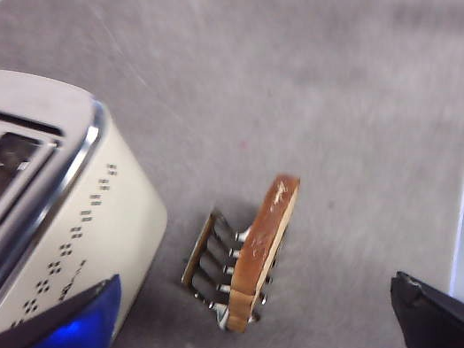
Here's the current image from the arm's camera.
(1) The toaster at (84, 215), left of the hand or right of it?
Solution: Left, as far as I can tell.
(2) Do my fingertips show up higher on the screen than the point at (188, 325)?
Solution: Yes.
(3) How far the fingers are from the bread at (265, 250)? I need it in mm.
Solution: 137 mm away.
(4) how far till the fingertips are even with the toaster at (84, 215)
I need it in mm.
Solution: It's 150 mm.
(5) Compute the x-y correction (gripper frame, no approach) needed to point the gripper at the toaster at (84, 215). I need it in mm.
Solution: Move 123 mm left and 35 mm down.
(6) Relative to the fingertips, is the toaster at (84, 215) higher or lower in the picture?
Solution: In the picture, the toaster at (84, 215) appears higher than the fingertips.
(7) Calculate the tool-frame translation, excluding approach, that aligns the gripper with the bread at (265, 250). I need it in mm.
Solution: It's 5 mm right and 50 mm down.
